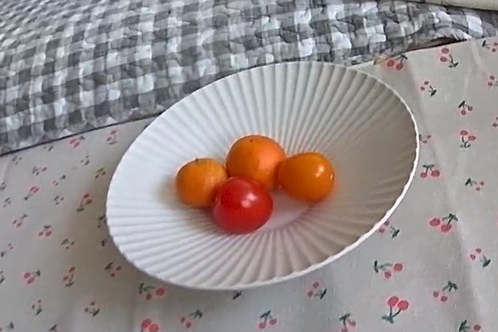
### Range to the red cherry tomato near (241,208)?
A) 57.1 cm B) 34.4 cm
B

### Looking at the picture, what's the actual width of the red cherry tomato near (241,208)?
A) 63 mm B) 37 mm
B

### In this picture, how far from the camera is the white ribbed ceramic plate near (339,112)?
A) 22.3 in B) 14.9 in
B

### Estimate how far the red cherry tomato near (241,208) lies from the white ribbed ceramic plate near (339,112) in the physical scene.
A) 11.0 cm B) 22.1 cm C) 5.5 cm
A

